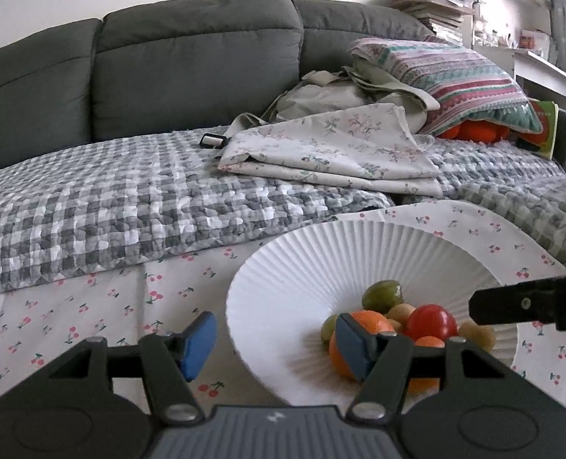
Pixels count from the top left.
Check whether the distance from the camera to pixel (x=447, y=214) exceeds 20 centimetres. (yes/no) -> yes
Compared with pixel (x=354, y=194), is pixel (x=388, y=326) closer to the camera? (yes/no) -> yes
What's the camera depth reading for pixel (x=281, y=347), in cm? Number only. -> 19.8
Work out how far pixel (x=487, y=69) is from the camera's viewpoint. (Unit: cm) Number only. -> 54.7
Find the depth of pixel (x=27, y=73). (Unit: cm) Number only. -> 61.9
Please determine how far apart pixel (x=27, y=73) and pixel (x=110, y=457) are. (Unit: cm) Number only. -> 104.7
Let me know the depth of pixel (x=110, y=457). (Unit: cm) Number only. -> 4.0
